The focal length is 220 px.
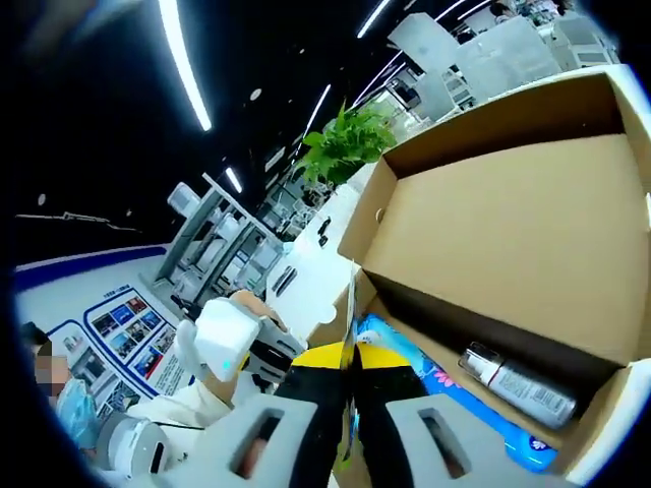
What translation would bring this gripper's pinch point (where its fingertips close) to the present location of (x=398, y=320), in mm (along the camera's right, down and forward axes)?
(68, 47, 155)

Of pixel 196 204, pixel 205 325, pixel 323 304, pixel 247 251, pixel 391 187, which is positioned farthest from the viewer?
pixel 247 251

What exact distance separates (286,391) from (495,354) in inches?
6.28

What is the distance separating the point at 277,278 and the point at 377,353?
4.187 ft

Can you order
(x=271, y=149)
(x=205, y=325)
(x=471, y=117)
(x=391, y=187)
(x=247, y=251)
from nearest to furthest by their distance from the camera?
(x=471, y=117) < (x=205, y=325) < (x=391, y=187) < (x=247, y=251) < (x=271, y=149)

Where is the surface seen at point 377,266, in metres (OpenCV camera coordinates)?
(0.041, 0.021, 0.241)

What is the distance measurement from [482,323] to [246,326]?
0.196 metres

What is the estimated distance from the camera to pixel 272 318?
233 millimetres

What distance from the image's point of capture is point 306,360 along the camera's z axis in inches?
3.43

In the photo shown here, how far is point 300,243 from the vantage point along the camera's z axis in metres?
1.473

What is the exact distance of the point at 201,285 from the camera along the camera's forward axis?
2.082 meters

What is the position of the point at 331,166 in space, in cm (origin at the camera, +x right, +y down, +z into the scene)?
(-3.3, -24.9, 61.6)

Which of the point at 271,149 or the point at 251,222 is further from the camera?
the point at 271,149

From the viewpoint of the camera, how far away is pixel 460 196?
16.5cm

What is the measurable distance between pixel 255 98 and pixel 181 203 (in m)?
2.073

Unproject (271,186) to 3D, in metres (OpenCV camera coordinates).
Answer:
(-1.770, -1.538, 4.980)

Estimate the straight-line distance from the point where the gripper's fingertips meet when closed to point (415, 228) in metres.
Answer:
0.127

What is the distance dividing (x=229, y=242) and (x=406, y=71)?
4.742m

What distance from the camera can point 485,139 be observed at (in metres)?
0.143

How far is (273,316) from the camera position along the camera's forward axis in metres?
0.240

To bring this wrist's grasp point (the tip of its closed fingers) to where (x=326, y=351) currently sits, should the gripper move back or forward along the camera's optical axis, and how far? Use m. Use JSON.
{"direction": "back", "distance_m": 0.032}

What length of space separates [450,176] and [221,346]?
0.271 m

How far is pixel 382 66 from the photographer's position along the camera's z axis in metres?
3.509

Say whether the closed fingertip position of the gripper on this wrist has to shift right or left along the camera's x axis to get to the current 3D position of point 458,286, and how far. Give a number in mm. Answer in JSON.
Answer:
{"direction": "right", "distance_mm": 70}

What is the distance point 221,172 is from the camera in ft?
11.691

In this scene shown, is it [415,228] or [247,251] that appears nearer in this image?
[415,228]
